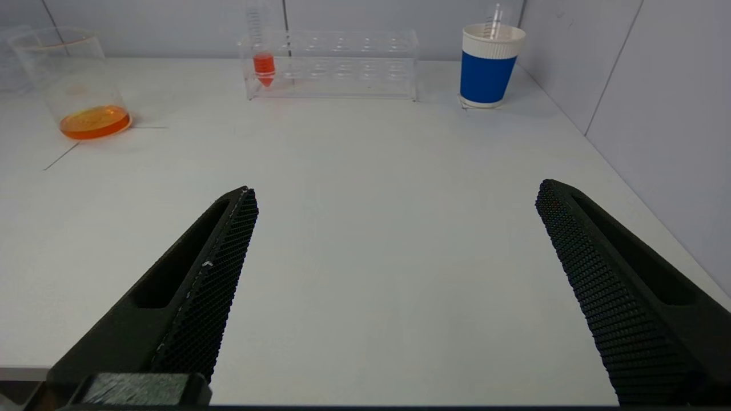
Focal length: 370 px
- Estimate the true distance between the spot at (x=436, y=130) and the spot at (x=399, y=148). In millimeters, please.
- 64 mm.
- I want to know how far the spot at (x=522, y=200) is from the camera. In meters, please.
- 0.348 m.
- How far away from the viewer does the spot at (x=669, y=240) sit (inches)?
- 12.2 in.
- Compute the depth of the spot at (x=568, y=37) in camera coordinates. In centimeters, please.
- 48.2 cm.
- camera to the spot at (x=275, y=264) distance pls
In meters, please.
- 0.285 m.
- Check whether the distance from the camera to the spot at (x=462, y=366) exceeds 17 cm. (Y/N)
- Y.
